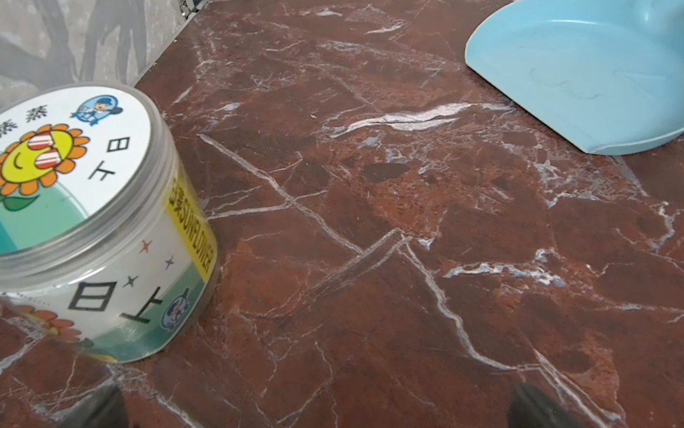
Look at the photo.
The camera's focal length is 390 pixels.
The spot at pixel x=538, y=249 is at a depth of 20.7 centimeters.
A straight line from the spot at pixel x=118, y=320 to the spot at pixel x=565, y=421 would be 14.8 centimeters long.
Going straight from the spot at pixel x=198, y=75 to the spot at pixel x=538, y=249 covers 26.5 centimeters.
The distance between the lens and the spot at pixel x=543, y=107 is 26.4 centimeters.
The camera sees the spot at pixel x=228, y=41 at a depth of 32.7 centimeters.
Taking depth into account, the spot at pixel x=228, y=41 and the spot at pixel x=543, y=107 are 25.4 centimeters apart.
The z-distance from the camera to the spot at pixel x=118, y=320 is 14.9 centimeters.
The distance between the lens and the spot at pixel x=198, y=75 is 30.0 centimeters.
